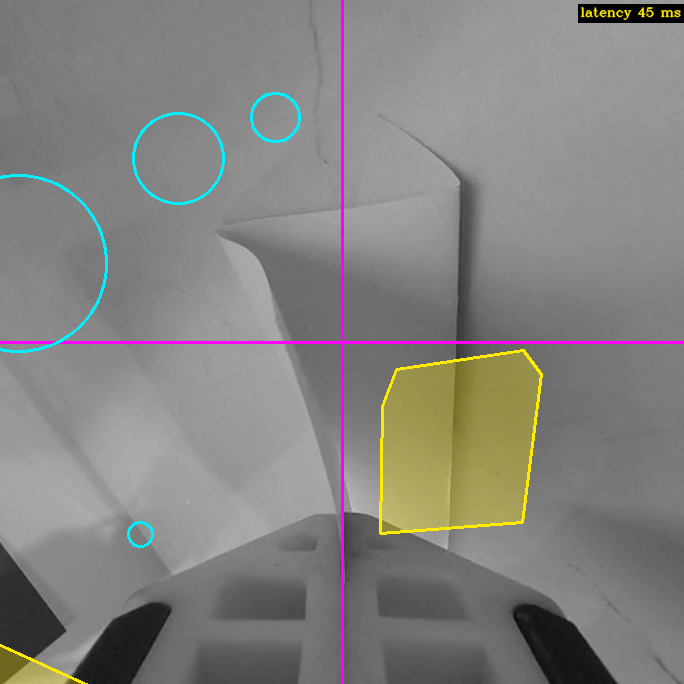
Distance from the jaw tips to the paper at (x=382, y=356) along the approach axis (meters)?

0.033 metres

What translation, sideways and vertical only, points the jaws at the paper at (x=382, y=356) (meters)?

right 0.008 metres; up 0.018 metres

